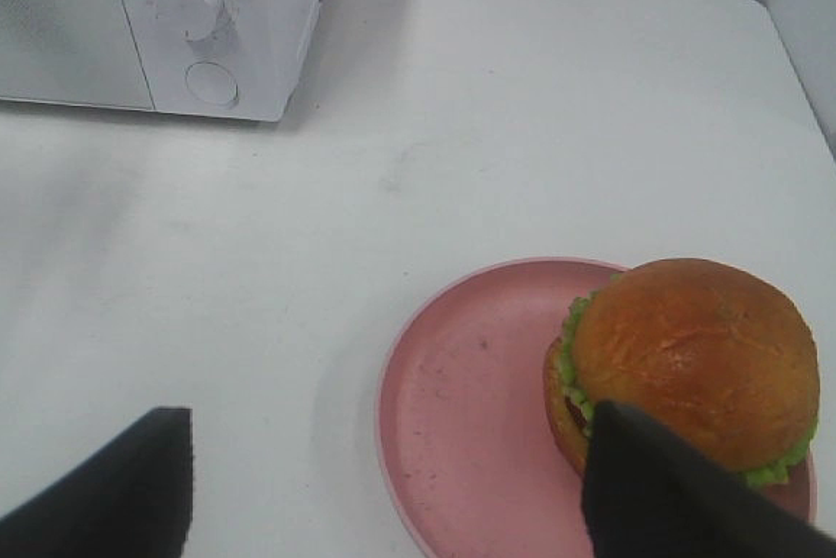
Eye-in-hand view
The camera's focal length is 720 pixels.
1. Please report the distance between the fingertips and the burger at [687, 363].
About 20.3 cm
